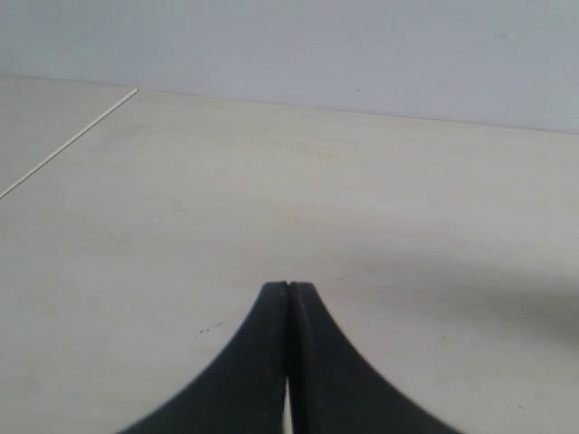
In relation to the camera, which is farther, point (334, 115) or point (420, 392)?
point (334, 115)

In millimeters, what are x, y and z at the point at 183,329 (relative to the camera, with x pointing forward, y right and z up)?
(325, -76, -96)

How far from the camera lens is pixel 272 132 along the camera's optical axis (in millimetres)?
600

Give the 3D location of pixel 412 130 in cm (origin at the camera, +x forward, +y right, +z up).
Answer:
(61.9, 17.3, 9.2)

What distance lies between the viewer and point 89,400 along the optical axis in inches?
10.98

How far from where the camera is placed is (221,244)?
0.404 metres

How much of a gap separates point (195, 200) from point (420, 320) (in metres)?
0.246

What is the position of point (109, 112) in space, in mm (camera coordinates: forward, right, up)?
(631, -250, 119)

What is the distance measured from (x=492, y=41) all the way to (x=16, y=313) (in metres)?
0.603

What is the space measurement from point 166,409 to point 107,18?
701 millimetres

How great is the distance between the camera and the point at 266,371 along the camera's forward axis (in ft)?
0.247

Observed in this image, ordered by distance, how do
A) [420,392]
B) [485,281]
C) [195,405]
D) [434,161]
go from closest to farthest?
[195,405] < [420,392] < [485,281] < [434,161]

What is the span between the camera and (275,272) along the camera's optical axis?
0.377 metres

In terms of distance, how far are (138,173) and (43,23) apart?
353mm

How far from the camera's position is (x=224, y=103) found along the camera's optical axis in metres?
0.676

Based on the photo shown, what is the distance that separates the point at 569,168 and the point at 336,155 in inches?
11.07

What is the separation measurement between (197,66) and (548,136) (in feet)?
1.671

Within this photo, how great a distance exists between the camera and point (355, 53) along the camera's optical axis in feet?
2.040

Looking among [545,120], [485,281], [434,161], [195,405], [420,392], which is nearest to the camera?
[195,405]

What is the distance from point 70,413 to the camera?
27.1cm

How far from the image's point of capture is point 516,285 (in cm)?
37.7

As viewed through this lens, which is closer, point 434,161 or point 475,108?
point 434,161

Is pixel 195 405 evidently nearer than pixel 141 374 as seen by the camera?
Yes
